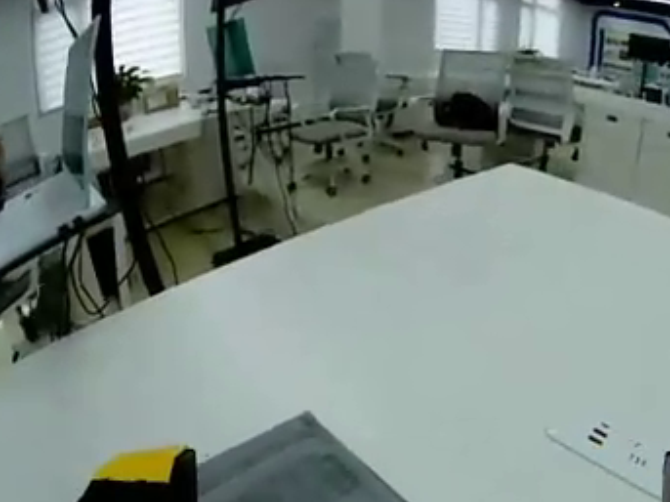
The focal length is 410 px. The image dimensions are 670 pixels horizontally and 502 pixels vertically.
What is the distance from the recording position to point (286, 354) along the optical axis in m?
0.41

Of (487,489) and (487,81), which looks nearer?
(487,489)

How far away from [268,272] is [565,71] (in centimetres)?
253.8

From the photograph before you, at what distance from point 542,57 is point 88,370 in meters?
2.83

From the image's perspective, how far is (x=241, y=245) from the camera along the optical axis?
2.08m

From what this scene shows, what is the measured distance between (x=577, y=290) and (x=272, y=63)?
4630mm

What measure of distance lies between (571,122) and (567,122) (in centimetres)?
2.6

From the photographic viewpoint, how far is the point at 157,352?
1.399 feet

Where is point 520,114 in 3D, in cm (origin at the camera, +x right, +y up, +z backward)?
(119.7, 93.6, -244.7)

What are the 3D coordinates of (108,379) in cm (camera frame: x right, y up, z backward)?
(-25.6, -13.3, -39.0)

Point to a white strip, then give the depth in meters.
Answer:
(616, 452), 0.249 meters

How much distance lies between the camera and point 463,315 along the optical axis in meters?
0.44

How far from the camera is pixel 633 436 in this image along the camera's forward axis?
0.842 feet

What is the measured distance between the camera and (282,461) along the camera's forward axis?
0.974 ft

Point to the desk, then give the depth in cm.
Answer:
(456, 286), 48.9 cm

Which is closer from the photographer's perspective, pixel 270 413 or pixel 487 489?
pixel 487 489

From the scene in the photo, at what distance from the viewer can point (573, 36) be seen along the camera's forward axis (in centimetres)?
543.7

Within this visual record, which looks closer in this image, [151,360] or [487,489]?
[487,489]

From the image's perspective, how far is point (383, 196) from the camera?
2716 millimetres
